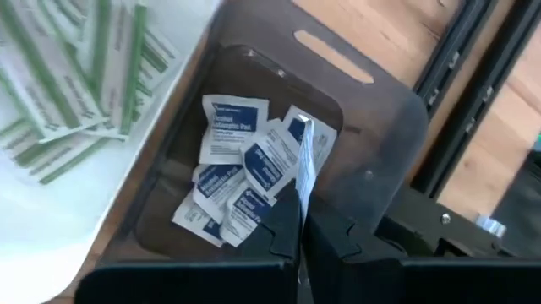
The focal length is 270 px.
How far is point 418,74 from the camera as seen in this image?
245 mm

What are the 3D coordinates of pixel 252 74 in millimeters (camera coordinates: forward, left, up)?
(204, 17, 58)

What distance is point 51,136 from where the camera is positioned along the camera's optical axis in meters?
0.17

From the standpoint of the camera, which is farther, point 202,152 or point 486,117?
point 486,117

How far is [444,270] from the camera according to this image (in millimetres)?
34

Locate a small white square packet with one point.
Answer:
(305, 160)

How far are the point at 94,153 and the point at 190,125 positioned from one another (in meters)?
0.07

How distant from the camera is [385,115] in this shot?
24.4 cm

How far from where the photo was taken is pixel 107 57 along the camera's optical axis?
0.17m

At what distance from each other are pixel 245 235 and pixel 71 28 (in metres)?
0.18

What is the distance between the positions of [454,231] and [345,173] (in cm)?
13.8

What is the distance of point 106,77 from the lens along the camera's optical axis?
171 millimetres

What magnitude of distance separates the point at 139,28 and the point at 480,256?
0.38 meters

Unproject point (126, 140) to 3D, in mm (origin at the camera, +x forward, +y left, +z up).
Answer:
(185, 101, 8)

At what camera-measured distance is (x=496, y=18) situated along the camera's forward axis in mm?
240

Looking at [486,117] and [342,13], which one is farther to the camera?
[486,117]

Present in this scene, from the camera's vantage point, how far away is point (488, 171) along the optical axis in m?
0.29

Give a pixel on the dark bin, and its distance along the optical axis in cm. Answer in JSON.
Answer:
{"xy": [372, 169], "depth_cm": 23.0}

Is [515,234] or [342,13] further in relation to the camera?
[515,234]
